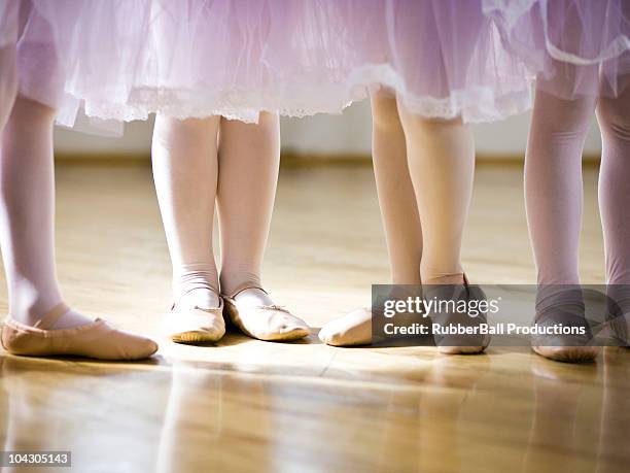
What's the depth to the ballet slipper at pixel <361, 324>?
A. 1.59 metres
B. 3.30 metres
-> A
